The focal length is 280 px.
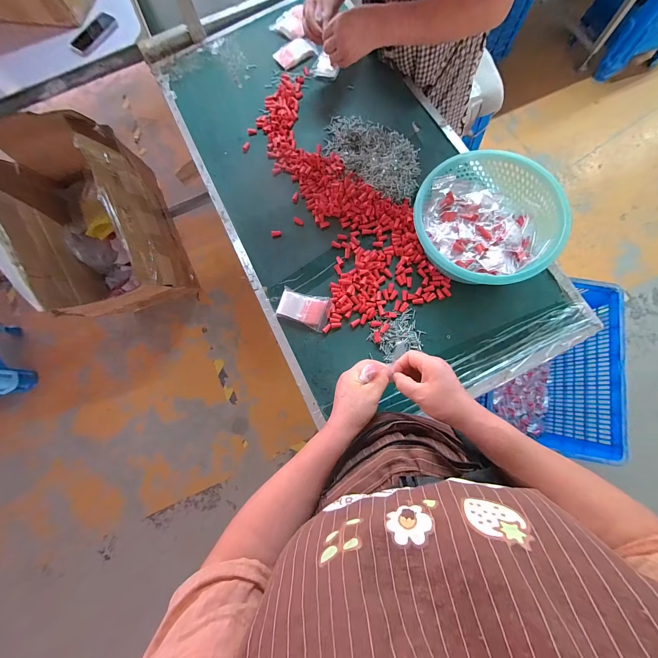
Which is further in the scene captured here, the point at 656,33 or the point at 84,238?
the point at 656,33

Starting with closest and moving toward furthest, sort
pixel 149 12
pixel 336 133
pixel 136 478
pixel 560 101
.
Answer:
pixel 336 133
pixel 149 12
pixel 136 478
pixel 560 101

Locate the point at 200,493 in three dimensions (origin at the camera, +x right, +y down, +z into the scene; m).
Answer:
(-0.573, 0.735, 1.254)

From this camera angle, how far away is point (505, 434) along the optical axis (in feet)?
1.080

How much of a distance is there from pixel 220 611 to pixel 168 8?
181.8 centimetres

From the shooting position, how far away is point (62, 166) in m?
1.180

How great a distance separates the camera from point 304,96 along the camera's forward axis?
74.2 cm

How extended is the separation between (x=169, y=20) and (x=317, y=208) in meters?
1.224

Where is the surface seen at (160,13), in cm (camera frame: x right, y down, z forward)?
(-66.2, -123.7, 110.2)

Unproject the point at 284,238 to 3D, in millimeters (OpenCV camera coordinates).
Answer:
(-107, -217, 673)

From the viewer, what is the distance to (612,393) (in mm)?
959

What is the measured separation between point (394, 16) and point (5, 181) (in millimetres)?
1416

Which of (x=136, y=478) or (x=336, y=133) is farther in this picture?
(x=136, y=478)

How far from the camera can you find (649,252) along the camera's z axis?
1368 mm

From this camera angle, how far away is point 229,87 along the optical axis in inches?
30.74

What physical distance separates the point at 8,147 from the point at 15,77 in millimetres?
242

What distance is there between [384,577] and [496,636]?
0.206ft

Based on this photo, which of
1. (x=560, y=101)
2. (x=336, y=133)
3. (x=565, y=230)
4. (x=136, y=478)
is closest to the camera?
(x=565, y=230)

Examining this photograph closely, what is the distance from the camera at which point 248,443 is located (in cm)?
129.2

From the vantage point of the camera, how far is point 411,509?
216mm

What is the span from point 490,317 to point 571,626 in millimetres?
531

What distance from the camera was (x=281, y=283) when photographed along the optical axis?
64.8 cm
